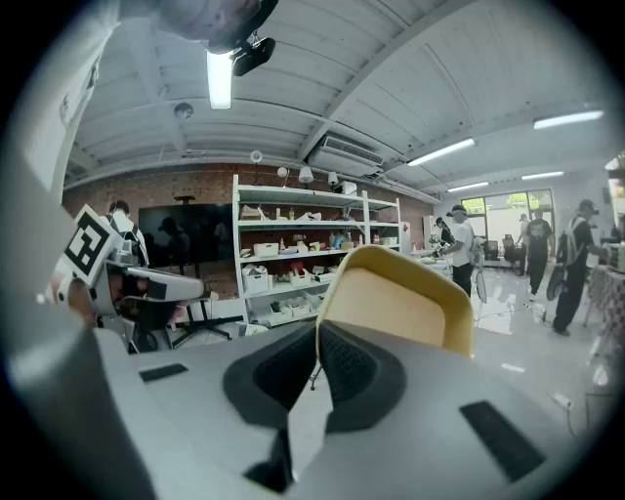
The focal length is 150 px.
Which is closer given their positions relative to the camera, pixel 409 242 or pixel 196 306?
pixel 196 306

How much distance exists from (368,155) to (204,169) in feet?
9.134

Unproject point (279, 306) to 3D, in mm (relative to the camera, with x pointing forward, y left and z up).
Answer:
(2012, 529, -842)

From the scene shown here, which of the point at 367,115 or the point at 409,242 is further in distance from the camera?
the point at 409,242

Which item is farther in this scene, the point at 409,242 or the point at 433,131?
the point at 409,242

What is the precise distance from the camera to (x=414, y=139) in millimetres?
1956

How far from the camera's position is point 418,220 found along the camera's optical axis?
443.7 cm

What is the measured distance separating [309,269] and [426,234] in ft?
14.747

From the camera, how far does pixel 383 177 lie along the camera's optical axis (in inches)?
119.91

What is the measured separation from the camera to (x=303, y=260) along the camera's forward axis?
252.9cm

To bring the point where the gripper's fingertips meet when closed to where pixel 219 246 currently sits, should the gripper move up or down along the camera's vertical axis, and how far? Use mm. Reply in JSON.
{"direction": "up", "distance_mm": 70}

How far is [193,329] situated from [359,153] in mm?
3692

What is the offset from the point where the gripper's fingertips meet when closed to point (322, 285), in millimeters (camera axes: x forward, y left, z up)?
(2096, -105, -523)

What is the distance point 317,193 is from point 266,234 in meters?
1.028

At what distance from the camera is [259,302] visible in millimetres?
2207

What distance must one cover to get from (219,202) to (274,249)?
1.278 m

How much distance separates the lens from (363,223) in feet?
7.799

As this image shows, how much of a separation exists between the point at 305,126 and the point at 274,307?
2682mm

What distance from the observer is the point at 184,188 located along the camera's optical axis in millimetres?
1713

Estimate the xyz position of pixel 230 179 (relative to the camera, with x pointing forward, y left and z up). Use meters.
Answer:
(2.040, 1.368, 1.104)

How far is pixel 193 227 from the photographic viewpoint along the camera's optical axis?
1442 millimetres

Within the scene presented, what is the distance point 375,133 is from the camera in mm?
1970

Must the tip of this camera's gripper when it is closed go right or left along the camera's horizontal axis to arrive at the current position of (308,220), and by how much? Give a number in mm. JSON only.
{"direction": "left", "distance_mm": 107}

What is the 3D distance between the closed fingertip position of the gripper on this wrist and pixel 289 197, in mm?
2195

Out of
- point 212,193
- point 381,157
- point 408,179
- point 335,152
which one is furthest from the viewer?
point 408,179

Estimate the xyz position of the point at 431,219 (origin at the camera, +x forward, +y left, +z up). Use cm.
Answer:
(433.6, -400.8, 100.6)

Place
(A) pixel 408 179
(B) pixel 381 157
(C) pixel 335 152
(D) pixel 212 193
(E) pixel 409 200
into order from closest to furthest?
(D) pixel 212 193 < (C) pixel 335 152 < (B) pixel 381 157 < (A) pixel 408 179 < (E) pixel 409 200
